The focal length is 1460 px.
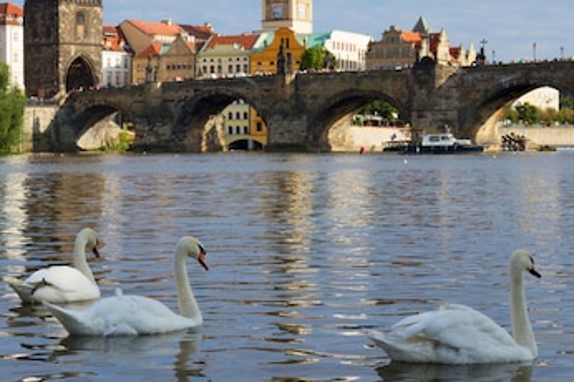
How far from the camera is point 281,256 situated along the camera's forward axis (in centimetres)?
1878

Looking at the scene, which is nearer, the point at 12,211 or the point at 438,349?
the point at 438,349

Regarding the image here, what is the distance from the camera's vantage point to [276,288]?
14968mm

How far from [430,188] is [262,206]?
11.4 metres

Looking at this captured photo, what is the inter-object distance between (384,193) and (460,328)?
29.5 m

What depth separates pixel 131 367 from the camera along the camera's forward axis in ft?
32.1

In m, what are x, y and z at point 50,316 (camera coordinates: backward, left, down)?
(-12.53, 2.03, 1.08)

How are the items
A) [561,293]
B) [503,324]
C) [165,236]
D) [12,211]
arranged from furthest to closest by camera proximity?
[12,211], [165,236], [561,293], [503,324]

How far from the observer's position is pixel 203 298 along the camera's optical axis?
13924mm

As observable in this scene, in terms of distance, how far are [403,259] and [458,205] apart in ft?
46.8

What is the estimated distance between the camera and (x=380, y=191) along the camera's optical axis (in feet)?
132

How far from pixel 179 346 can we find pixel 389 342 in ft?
5.87

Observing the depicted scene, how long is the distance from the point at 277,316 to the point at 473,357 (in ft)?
10.8

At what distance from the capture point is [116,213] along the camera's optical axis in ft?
95.3

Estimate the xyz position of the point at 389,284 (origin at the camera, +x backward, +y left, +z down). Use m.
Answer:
(-15.31, -1.06, 0.97)

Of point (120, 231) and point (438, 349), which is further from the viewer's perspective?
point (120, 231)

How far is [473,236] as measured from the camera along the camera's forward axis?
2238 centimetres

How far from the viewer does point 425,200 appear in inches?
1373

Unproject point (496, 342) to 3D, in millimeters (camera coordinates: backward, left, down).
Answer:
(-9698, -1373, 994)

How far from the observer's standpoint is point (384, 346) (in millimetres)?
9724

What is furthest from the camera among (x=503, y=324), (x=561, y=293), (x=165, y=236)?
(x=165, y=236)

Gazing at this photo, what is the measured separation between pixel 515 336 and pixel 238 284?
5.54 meters

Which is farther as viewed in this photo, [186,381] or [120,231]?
[120,231]
